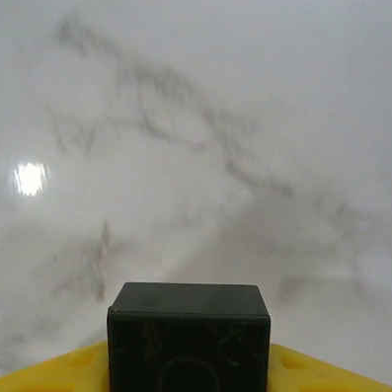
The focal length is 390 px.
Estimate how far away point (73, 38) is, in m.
0.17
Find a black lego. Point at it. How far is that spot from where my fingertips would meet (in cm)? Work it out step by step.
Where the fingertips would meet: pixel (187, 364), depth ≈ 9.3 cm
Black lego: pixel (187, 369), depth ≈ 7.5 cm
Ahead = object depth − fingertip depth = 7.5 − 9.3 = -1.8 cm
Right of the fingertips ≈ 0.0 cm
Down from the fingertips ≈ -0.6 cm
Total distance = √(ahead² + right² + down²) = √((-1.8)² + 0.0² + (-0.6)²) = 1.9 cm
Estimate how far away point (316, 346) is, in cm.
15.7
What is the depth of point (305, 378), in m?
0.07
